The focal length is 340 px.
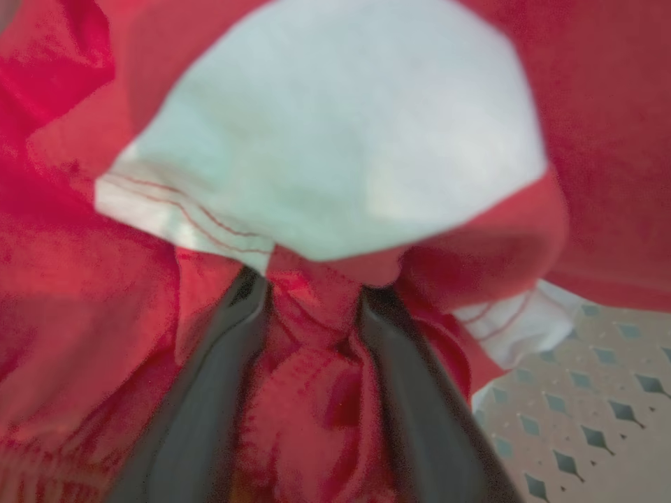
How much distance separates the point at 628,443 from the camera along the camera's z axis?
0.320ft

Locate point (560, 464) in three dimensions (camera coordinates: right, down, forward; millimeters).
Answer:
(68, 65, 104)

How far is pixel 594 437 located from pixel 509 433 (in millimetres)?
24

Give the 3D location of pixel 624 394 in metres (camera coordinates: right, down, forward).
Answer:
(0.087, 0.043, 0.106)

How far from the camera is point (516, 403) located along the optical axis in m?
0.122

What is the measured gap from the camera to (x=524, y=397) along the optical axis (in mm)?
122

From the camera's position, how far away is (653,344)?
0.108 m

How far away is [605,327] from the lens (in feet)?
0.392

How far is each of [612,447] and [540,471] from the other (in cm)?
2.1

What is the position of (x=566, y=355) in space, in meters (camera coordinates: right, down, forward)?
(0.081, 0.037, 0.123)

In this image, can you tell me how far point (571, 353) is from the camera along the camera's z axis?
0.122m

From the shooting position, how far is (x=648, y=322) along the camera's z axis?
0.112 metres

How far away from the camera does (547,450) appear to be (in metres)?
0.108

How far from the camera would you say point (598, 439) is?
102mm
